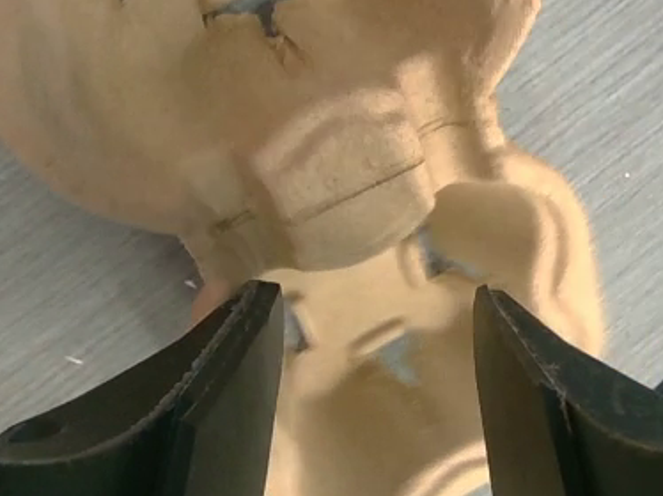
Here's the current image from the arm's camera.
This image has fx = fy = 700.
### Compute the depth of the pulp carrier @ x=268, y=0 in camera coordinates. Report lengths in m.
0.147 m.

### Tell me how far into the scene the spot at x=385, y=133 sits, measured from the camera. Report lengths in m.
0.130 m.

### I'm wondering how far the spot at x=16, y=296 is from the pulp carrier @ x=268, y=0. Report lengths in m.
0.093 m.

